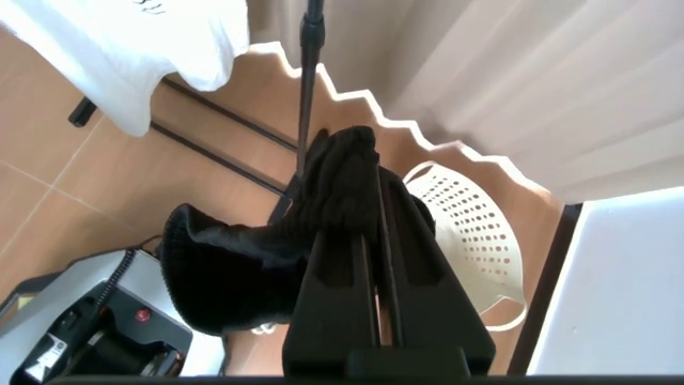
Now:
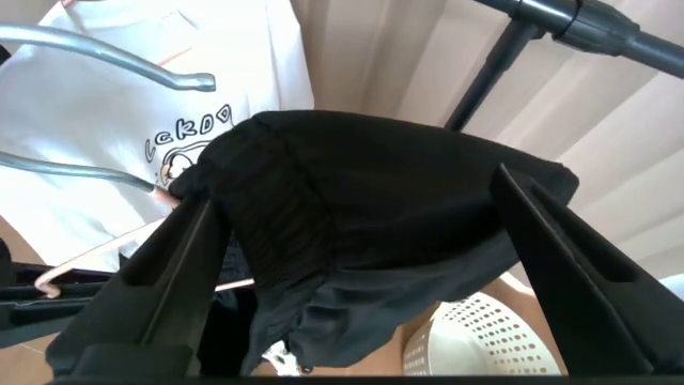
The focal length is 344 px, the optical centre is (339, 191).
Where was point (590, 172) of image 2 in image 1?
[639, 19]
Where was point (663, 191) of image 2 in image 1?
out of view
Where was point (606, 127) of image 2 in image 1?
out of view
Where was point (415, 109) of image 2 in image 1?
out of view
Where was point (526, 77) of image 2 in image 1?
out of view
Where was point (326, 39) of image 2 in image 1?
out of view
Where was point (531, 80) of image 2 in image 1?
out of view
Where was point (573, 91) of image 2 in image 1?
out of view
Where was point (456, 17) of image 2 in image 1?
out of view
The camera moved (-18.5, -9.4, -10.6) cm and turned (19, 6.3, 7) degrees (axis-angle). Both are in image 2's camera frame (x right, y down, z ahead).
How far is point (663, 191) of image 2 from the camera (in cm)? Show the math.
Match in image 1: out of view, so can't triangulate
Depth ≈ 78.2 cm
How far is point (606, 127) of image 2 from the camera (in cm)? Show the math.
Match in image 1: out of view, so can't triangulate
Depth ≈ 71.0 cm
